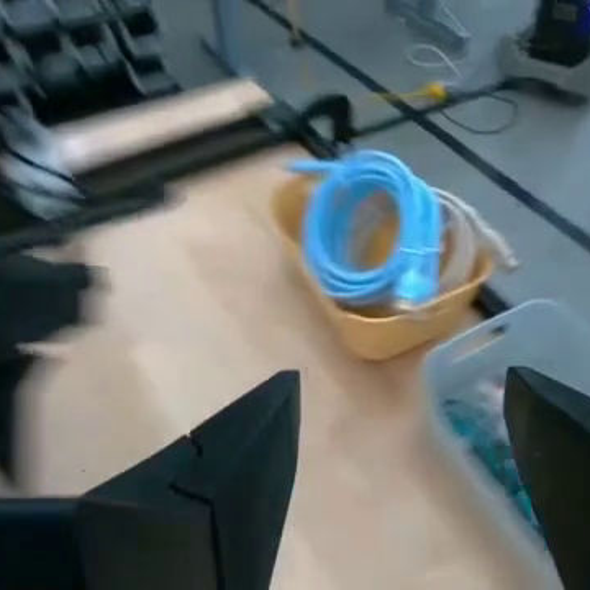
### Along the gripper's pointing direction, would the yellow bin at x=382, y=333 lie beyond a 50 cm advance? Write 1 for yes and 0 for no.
0

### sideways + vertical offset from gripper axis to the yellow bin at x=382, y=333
right: 1.5 cm, down: 12.3 cm

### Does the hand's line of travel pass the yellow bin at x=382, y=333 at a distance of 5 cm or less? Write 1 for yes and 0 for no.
0

